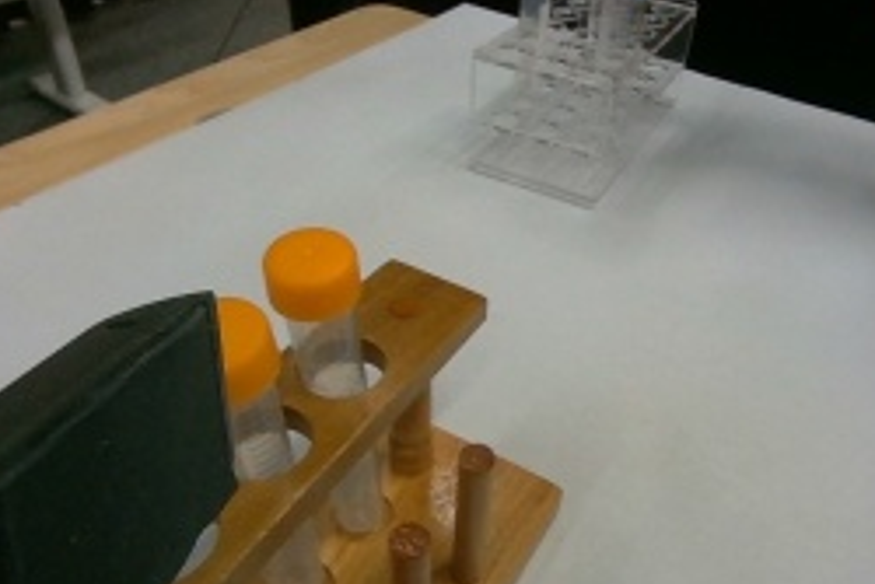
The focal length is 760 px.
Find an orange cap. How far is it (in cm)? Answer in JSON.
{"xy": [309, 267], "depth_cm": 16.6}
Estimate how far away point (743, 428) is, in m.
0.307
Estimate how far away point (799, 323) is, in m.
0.362
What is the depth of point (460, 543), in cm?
21.6
